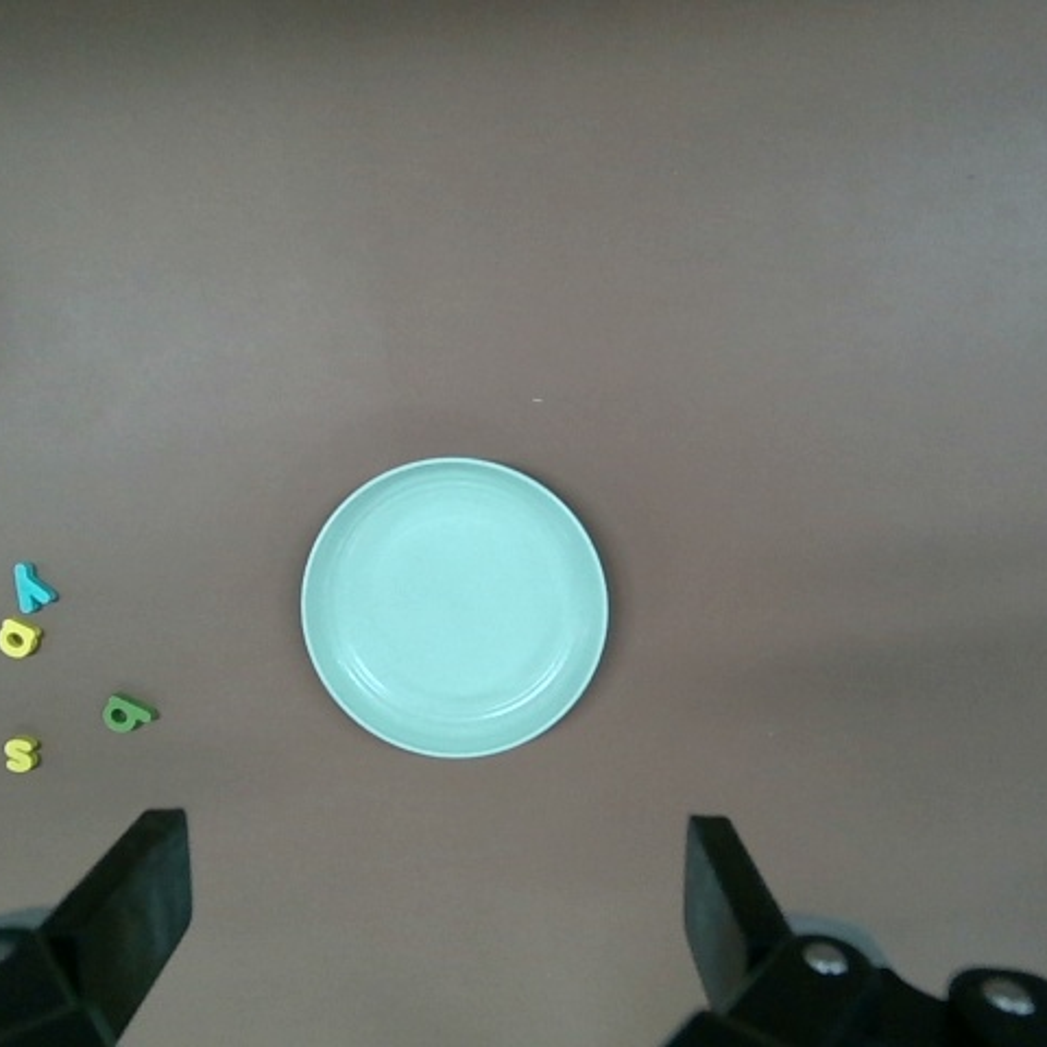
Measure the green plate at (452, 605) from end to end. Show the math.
True span ≈ 20.1 cm
Edge pixels: (302, 608), (609, 608)
Span in the image = 609 − 302 = 307 px
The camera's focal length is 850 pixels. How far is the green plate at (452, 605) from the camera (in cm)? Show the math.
Depth = focal length × true span ÷ span in the image = 850 × 20.1 ÷ 307 = 55.7 cm
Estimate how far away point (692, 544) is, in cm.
55.6
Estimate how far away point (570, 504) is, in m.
0.557
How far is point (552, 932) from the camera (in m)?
0.601
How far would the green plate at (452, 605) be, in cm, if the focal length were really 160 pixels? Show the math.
Depth = focal length × true span ÷ span in the image = 160 × 20.1 ÷ 307 = 10.5 cm
